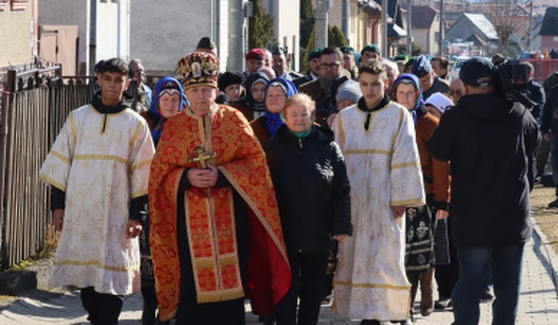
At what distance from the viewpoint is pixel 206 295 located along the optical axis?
895 centimetres

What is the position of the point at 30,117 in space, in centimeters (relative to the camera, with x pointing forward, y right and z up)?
(1268, -218, 40)

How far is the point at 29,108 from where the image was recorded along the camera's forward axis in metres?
12.6

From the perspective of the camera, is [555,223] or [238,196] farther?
[555,223]

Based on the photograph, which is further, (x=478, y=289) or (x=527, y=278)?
(x=527, y=278)

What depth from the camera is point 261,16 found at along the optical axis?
43343 millimetres

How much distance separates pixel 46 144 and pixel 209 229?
4773 millimetres

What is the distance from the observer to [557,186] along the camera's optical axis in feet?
62.4

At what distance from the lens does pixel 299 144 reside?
9.14 metres

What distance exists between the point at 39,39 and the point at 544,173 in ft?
28.5

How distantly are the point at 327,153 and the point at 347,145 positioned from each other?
1.50ft

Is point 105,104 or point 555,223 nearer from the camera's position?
point 105,104

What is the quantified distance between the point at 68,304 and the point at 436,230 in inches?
118

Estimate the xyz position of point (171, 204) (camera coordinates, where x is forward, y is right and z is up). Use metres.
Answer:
(9.02, -0.67, -0.26)

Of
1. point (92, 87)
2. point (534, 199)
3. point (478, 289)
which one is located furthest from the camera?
point (534, 199)

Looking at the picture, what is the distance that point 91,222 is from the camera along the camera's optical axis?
9.16m

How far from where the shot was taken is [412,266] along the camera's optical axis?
10.3 meters

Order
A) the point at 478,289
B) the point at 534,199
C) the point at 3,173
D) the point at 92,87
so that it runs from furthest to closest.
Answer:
the point at 534,199 → the point at 92,87 → the point at 3,173 → the point at 478,289

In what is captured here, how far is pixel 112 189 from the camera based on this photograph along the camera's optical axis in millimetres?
9146

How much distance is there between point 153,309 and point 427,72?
4.44m

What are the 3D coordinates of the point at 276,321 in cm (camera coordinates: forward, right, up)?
(957, -1, -105)

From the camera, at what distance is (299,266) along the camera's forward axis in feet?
30.5

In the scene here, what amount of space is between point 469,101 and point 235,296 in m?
1.89
